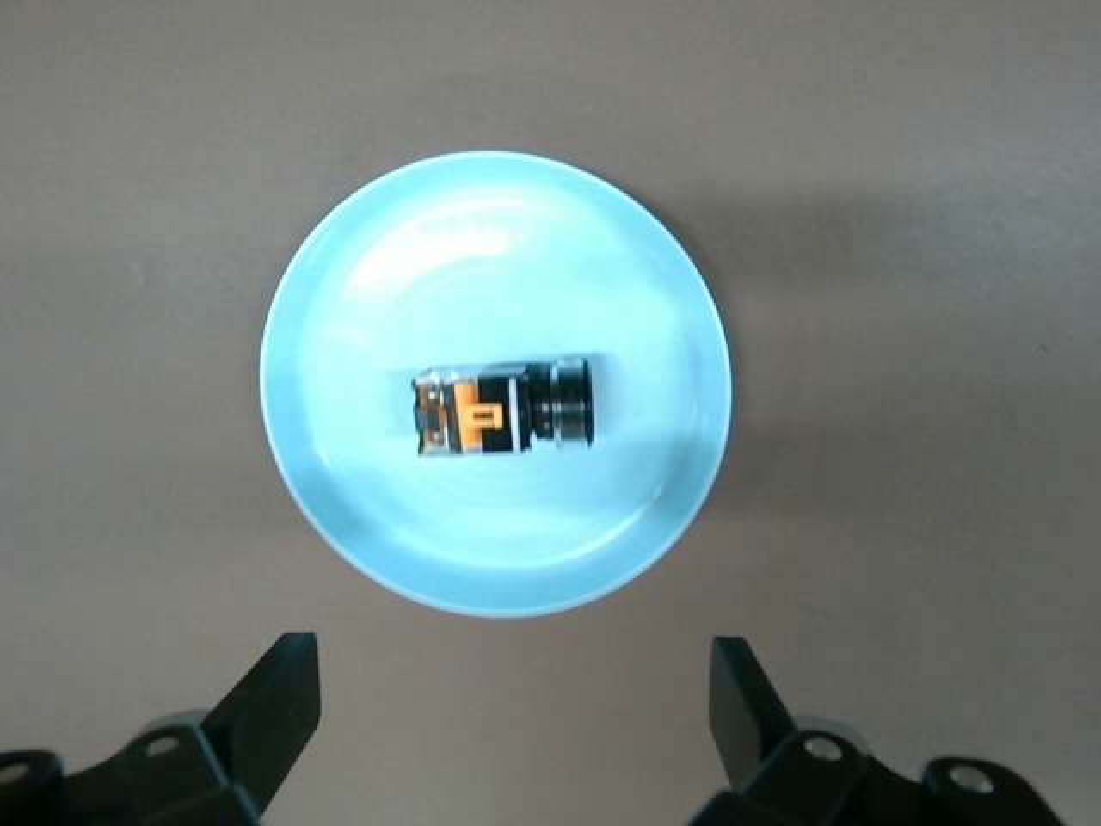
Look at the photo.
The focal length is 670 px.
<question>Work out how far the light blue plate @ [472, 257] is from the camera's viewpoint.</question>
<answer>Depth: 26.2 centimetres.</answer>
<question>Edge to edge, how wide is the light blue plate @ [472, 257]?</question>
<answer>Around 18.4 centimetres, I'd say.</answer>
